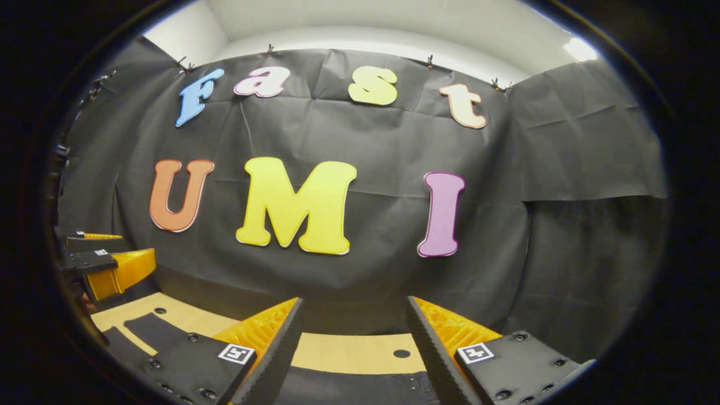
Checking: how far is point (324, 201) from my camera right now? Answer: 649 millimeters.
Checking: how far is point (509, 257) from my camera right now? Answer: 707 millimeters.
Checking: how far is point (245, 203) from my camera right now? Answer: 647 millimeters.
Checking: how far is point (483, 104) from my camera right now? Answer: 844 millimeters.
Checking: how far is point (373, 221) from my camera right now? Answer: 674 millimeters.
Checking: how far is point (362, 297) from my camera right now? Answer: 636 millimeters.
